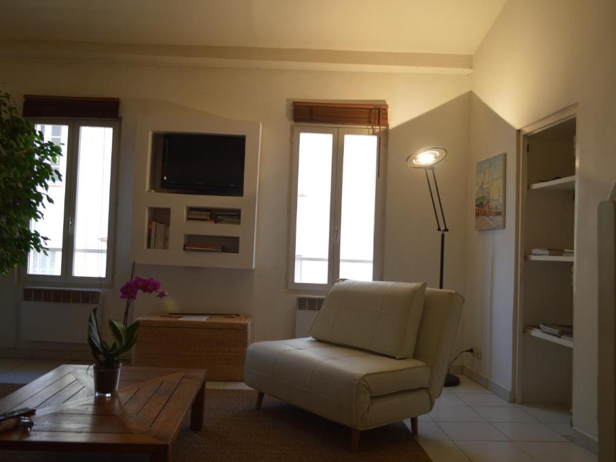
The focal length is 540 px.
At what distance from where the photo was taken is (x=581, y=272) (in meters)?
3.00

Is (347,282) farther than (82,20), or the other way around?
(82,20)

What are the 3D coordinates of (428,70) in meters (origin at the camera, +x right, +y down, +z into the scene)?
(1.07, -1.43, 4.80)

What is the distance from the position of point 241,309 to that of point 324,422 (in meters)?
1.73

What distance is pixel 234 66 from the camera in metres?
4.81

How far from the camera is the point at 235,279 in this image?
465 centimetres

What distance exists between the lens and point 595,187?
2916mm

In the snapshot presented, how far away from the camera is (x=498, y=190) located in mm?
4089

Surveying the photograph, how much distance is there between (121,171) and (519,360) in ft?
11.7

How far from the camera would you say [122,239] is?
473cm

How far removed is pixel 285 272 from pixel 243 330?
793mm

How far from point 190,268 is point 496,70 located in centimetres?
298

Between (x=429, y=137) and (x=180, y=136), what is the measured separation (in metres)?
2.19

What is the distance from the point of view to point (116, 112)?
4706mm

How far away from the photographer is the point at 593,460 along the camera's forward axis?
2.69 m

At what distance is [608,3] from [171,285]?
144 inches

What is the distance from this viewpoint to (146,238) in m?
4.43

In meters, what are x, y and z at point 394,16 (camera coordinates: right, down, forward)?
(0.69, -1.71, 4.31)

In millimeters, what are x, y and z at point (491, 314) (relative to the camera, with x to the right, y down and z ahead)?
(1408, 640, 4159)

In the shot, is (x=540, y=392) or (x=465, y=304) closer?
(x=540, y=392)

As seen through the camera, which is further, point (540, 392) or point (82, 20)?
point (82, 20)
